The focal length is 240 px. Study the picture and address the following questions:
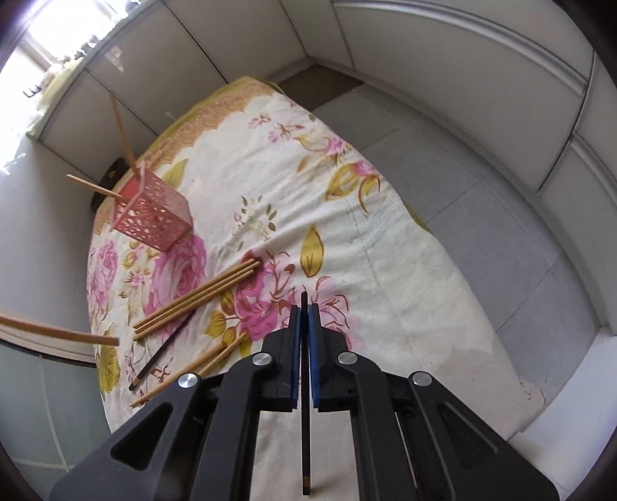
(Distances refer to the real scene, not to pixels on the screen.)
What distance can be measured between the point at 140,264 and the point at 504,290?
2.387 feet

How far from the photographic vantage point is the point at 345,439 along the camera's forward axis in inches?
5.91

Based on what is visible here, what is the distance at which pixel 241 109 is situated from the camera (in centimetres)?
38.2

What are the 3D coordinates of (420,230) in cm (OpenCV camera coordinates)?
(10.2, -2.1, 19.2)

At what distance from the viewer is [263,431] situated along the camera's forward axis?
17.6 centimetres

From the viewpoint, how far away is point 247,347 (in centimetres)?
21.4

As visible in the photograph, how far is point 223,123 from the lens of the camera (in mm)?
387

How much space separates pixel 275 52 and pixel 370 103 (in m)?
0.550

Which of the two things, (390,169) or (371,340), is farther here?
(390,169)

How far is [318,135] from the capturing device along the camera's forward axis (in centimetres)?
28.3

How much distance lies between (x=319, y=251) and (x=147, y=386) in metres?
0.301

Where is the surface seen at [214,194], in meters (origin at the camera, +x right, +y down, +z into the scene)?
(-0.128, -0.086, 0.316)

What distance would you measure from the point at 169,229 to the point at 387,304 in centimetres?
28.6

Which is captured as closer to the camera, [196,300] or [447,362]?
[447,362]

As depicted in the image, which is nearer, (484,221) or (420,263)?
(420,263)

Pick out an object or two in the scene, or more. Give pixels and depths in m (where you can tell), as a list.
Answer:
- holder [154, 217]: 0.261 m
- black chopstick [305, 424]
- floral cloth [385, 246]: 0.198 m

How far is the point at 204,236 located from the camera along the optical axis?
0.293 m

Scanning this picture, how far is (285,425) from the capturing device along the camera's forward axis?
17.2 centimetres
